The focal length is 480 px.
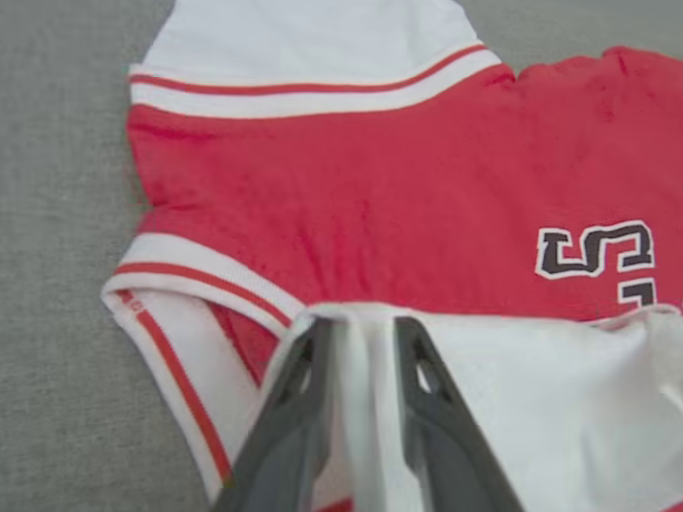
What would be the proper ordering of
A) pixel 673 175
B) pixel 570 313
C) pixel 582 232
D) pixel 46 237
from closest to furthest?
pixel 46 237, pixel 570 313, pixel 582 232, pixel 673 175

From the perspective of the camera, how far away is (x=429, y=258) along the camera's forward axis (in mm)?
173

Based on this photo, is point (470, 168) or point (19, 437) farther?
point (470, 168)

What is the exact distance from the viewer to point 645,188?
0.727 ft

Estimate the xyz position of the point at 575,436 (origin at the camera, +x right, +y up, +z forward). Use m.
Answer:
(0.067, -0.051, 0.129)

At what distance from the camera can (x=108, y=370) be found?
0.136 m

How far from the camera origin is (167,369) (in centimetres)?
13.8

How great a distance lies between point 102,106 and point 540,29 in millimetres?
231

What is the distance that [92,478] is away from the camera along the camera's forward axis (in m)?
0.124

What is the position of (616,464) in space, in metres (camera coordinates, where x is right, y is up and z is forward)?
(0.079, -0.060, 0.129)

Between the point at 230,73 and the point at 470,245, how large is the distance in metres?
0.109

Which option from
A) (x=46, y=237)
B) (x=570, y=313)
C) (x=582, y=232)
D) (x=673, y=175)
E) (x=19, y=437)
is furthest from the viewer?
(x=673, y=175)

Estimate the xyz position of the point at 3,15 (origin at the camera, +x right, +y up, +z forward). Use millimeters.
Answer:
(-121, 86, 184)

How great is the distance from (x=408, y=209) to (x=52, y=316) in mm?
119

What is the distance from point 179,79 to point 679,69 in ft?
0.841

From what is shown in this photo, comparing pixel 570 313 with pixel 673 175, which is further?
pixel 673 175

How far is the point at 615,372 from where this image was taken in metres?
0.134

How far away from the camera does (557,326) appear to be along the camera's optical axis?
0.456 ft

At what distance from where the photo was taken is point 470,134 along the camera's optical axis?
203mm

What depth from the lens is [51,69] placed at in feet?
0.580

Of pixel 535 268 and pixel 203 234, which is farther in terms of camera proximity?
pixel 535 268

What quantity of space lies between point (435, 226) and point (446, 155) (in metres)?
0.034
